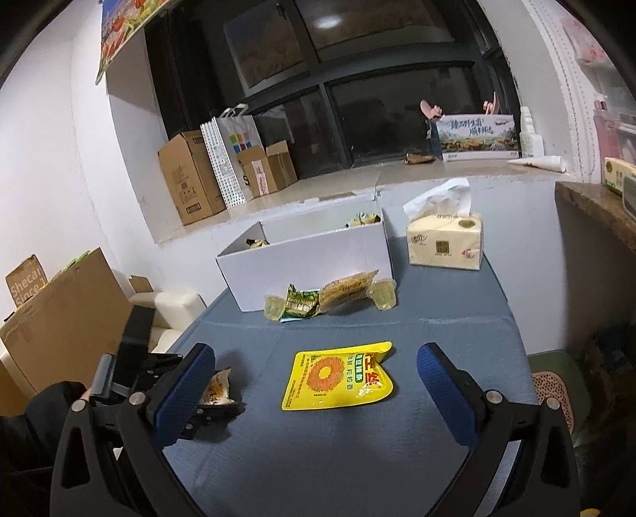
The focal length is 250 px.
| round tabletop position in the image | no round tabletop in this image |
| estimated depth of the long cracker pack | 0.331m |
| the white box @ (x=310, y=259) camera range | 0.371m |
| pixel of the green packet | (x=300, y=304) |
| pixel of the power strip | not in the image |
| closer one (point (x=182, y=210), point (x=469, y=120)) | point (x=469, y=120) |
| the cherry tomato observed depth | not in this picture |
